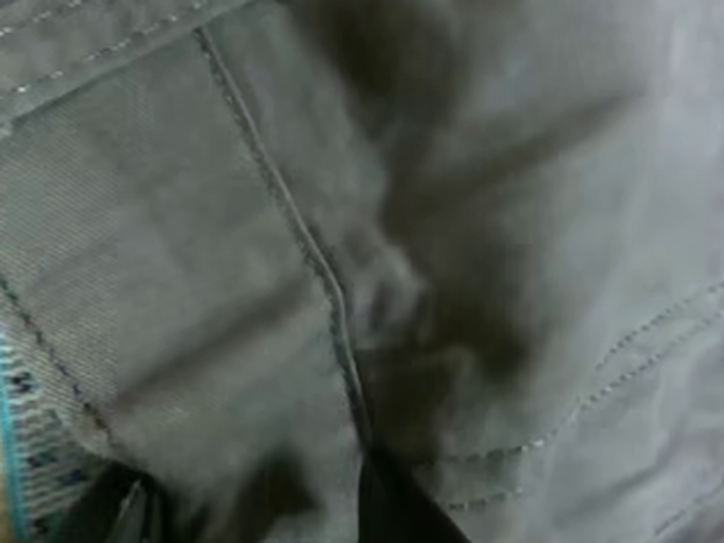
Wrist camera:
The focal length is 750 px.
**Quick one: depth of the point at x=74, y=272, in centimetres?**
Approx. 8.5 cm

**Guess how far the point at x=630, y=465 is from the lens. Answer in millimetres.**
Approx. 154 mm

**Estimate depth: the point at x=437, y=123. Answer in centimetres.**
Approx. 11.5 cm

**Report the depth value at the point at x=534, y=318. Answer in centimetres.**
Approx. 12.9 cm

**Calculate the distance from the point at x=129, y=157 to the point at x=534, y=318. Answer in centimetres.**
Approx. 7.3 cm

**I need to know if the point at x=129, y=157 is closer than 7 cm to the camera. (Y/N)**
N

